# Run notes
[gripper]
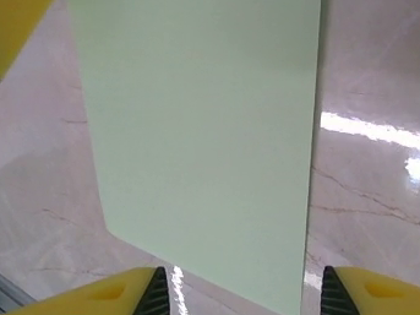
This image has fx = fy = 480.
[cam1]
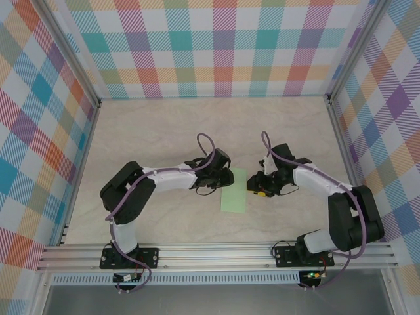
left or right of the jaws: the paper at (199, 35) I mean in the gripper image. left
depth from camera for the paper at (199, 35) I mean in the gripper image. 14.7 cm
